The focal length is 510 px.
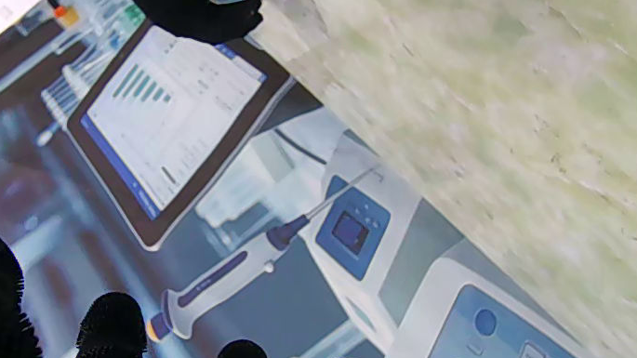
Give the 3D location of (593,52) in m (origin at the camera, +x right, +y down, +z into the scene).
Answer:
(0.116, -0.054, 0.253)

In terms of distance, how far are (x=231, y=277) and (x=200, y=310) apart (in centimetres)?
6.7

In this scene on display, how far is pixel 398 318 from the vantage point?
0.663 m

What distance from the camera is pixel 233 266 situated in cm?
74.6

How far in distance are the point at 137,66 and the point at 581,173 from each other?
863 mm

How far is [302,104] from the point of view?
86.0cm

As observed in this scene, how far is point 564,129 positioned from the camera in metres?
0.315

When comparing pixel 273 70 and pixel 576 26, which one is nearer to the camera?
pixel 576 26

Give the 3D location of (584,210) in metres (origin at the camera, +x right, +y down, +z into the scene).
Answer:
(0.165, 0.022, 0.363)

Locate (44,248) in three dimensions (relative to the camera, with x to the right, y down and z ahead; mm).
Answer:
(-491, 122, 832)

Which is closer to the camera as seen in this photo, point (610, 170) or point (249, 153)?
point (610, 170)

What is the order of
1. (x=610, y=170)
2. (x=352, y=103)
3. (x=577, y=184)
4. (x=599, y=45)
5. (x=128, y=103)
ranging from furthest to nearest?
1. (x=128, y=103)
2. (x=352, y=103)
3. (x=577, y=184)
4. (x=610, y=170)
5. (x=599, y=45)

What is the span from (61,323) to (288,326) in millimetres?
385

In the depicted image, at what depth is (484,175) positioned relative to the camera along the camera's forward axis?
0.459m

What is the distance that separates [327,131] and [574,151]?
0.521 m

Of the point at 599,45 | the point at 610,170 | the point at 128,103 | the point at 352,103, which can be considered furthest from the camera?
the point at 128,103

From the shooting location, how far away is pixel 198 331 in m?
0.710

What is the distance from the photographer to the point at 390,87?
1.613ft

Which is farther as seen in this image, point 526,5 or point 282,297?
point 282,297

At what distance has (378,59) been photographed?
1.521ft

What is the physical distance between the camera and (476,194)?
0.510 meters

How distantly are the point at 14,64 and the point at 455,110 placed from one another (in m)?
1.043

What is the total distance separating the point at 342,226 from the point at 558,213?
1.218 feet
